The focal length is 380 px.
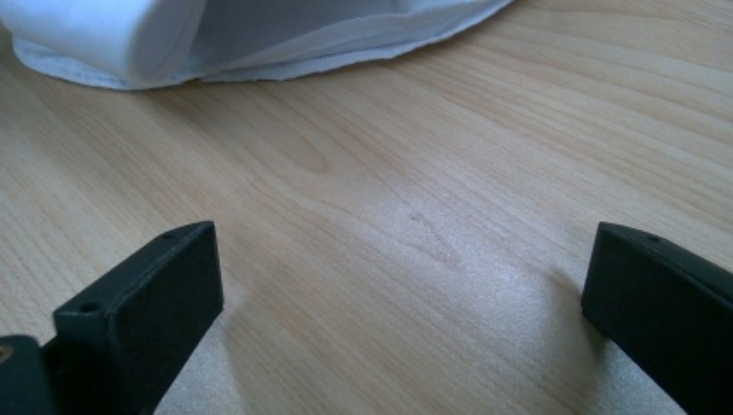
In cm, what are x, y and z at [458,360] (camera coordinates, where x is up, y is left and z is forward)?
(-3.8, -2.3, 9.2)

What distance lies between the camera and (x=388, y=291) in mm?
101

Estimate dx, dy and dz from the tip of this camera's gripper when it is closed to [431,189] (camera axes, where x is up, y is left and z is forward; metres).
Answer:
(0.012, -0.011, 0.002)

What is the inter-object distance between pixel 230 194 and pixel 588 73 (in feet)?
0.427

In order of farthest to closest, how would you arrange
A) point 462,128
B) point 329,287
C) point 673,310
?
1. point 462,128
2. point 329,287
3. point 673,310

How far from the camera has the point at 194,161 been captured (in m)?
0.126

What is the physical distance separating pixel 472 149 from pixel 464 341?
59 millimetres

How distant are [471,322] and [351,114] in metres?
0.077

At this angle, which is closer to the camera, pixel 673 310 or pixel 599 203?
pixel 673 310

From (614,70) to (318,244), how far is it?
12.0cm

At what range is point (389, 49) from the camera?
14.2 centimetres

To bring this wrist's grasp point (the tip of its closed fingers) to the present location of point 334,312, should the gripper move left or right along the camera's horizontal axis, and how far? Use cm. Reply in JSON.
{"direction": "left", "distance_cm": 1.7}

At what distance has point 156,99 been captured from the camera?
141 millimetres

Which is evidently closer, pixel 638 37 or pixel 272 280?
pixel 272 280

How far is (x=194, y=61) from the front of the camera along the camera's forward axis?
0.461 feet

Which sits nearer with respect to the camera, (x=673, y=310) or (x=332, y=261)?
(x=673, y=310)

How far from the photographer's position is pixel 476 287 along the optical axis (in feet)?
0.328

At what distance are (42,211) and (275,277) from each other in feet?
0.271

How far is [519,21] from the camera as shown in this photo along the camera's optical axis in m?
0.147

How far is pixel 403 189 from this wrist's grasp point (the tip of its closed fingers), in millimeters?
13

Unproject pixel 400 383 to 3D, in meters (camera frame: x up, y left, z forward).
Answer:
(-0.042, -0.008, 0.090)

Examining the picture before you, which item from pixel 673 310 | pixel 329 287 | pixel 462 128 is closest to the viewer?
pixel 673 310

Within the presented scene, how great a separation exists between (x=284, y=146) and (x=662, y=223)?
0.380 ft

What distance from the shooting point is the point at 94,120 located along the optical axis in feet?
0.453

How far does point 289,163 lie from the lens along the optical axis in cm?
12.3

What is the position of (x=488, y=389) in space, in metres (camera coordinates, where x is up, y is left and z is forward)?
(-0.043, -0.029, 0.089)

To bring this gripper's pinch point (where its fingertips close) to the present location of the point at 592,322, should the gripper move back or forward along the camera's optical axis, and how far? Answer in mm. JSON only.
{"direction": "back", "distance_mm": 20}
